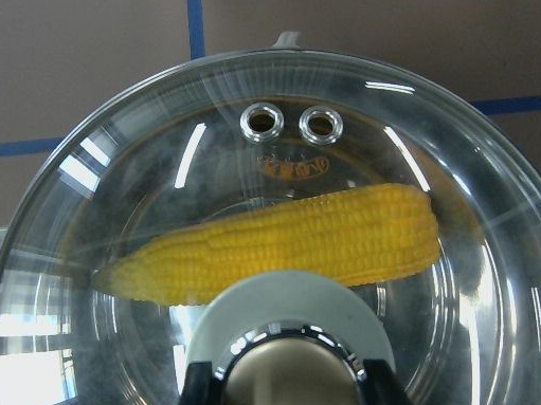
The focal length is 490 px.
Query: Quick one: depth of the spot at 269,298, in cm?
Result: 16.4 centimetres
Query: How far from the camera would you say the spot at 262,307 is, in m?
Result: 0.162 metres
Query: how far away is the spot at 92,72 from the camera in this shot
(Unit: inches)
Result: 13.3 inches
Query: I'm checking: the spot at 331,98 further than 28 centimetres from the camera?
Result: no
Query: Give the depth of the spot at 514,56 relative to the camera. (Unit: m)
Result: 0.333 metres
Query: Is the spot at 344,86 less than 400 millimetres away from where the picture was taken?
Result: yes
